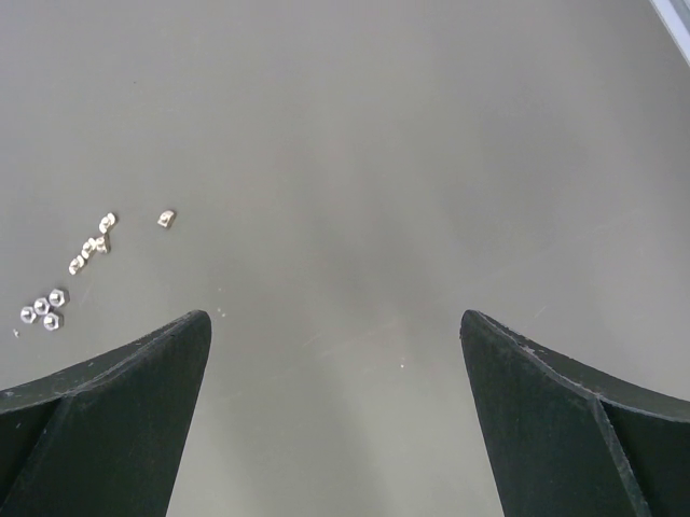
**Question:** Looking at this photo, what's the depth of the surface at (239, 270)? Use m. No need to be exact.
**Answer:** 0.31 m

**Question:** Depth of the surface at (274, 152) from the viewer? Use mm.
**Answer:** 303 mm

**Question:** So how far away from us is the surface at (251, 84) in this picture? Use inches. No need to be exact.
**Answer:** 12 in

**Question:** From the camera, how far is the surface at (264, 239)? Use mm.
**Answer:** 304 mm

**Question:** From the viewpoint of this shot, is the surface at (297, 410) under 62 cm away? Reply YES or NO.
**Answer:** YES

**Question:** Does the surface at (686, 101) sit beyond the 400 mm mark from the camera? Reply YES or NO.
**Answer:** NO

